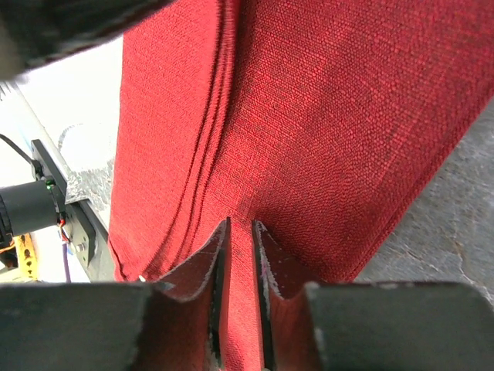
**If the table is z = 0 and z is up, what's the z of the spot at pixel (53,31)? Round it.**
It's 9cm up.

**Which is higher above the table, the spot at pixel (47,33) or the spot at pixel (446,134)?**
It's the spot at pixel (47,33).

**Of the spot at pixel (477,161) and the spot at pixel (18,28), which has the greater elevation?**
The spot at pixel (18,28) is higher.

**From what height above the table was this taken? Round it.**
It's 11cm up.

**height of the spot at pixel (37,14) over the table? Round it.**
Its height is 9cm.

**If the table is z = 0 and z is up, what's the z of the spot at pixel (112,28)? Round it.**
It's 8cm up.

